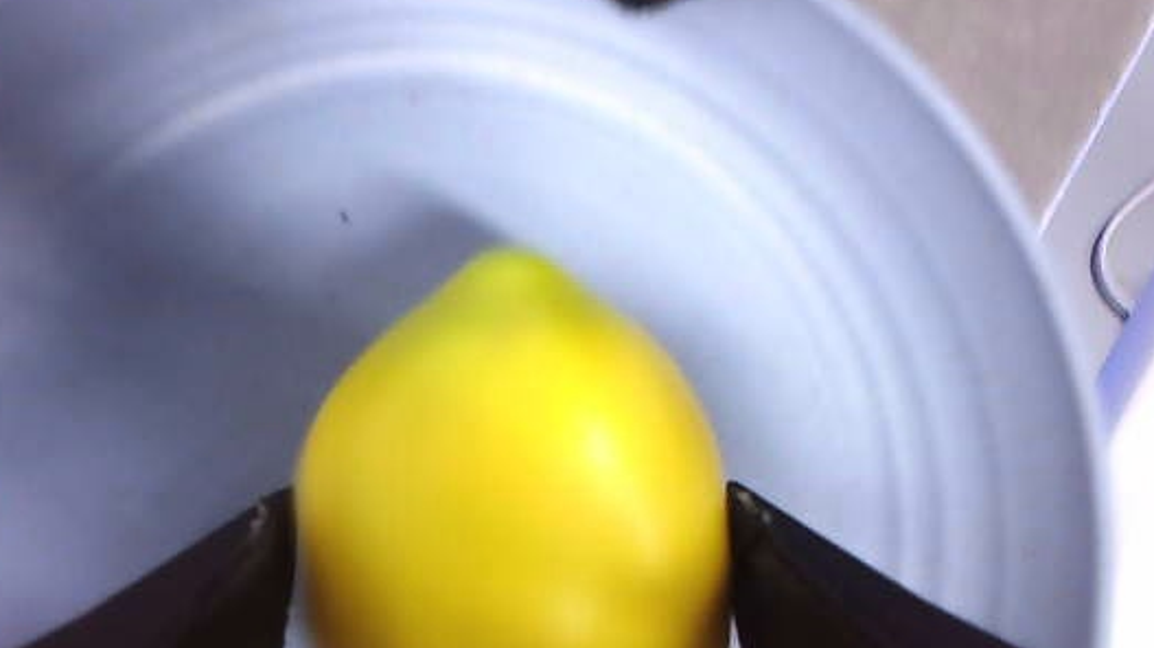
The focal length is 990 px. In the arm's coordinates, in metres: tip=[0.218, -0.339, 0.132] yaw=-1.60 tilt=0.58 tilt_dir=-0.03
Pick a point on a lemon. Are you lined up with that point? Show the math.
Lemon: pixel (515, 504)
Where the gripper would land: (508, 519)
Offset right in the picture ≈ 0.001 m
Offset up in the picture ≈ 0.001 m
Picture right, in the arm's axes = (cos(yaw), sin(yaw)) = (cos(-1.60), sin(-1.60)) = (-0.029, -1.000)
Picture up, in the arm's axes = (-sin(yaw), cos(yaw)) = (1.000, -0.029)
Move = offset right × picture right + offset up × picture up = 0.001 × (-0.029, -1.000) + 0.001 × (1.000, -0.029) = (0.001, -0.001) m
Target = tip + move = (0.218, -0.339) + (0.001, -0.001) = (0.219, -0.340) m
Distance to move = √(0.001² + (-0.001)²) = 0.001 m
Lined up (within 0.02 m)? 0.001 < 0.02, so yes
